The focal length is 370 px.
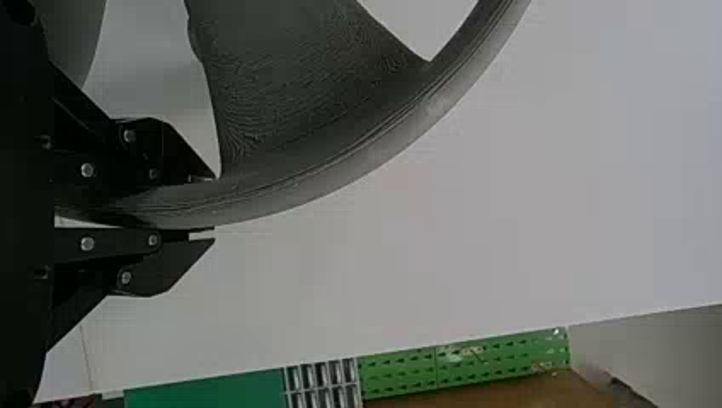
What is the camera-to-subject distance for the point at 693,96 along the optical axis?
366mm

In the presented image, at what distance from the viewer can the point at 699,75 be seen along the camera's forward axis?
0.365 meters

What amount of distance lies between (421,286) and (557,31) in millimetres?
282

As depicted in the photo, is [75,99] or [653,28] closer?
[75,99]

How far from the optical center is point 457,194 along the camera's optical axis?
0.359 m

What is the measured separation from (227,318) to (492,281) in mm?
264

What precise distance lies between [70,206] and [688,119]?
1.639 feet

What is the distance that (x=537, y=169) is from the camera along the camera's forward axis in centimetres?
36.2

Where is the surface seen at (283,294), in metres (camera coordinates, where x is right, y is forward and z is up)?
(-0.077, 0.357, -0.085)

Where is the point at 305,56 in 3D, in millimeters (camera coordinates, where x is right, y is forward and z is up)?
(-20, 129, 53)

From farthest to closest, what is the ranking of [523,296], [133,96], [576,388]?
1. [576,388]
2. [523,296]
3. [133,96]

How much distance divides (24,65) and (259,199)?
0.060 meters

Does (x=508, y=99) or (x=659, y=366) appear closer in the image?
(x=508, y=99)

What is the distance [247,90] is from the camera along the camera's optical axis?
131 millimetres

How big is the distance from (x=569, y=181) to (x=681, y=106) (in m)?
0.138

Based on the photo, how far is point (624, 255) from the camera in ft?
1.230

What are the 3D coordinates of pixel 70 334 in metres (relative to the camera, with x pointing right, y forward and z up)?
(-0.280, 0.348, -0.122)

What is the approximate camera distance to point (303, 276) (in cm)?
35.6

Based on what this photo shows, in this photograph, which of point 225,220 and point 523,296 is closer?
point 225,220

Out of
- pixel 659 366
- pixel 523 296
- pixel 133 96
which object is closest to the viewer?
pixel 133 96

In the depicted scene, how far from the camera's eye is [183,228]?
122 millimetres

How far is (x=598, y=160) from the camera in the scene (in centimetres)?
36.6
